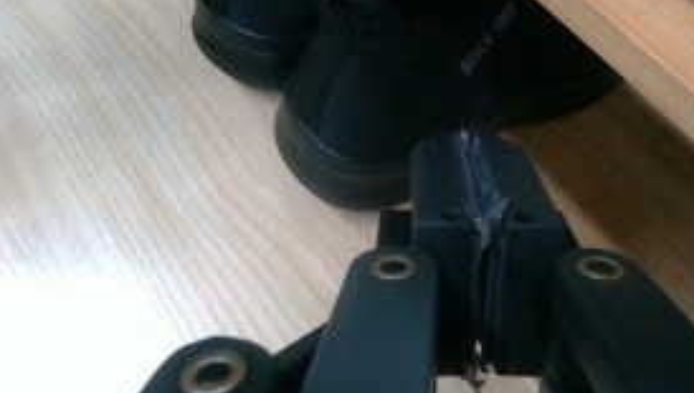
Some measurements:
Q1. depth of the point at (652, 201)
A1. Around 0.292 m.

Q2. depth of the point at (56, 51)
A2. Around 0.336 m.

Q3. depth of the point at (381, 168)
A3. Around 0.250 m.

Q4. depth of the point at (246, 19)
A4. Around 0.270 m.

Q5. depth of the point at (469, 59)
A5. Around 0.233 m.

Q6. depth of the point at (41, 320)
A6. Around 0.272 m.

